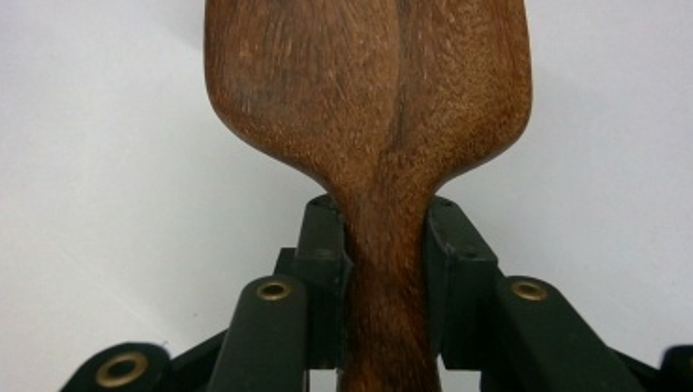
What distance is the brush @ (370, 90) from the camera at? The brush @ (370, 90) sits about 7.9 centimeters away.
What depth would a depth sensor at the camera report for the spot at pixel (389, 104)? Its depth is about 7.9 centimeters.
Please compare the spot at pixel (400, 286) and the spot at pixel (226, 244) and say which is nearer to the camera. The spot at pixel (400, 286) is nearer.
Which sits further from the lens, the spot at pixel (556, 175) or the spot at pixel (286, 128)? The spot at pixel (556, 175) is deeper.
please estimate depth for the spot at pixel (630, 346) It's about 18.2 centimeters away.
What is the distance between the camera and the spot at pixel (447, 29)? The camera is 7.8 centimeters from the spot at pixel (447, 29).
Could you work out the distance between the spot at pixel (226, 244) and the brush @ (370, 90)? 14.7 centimeters
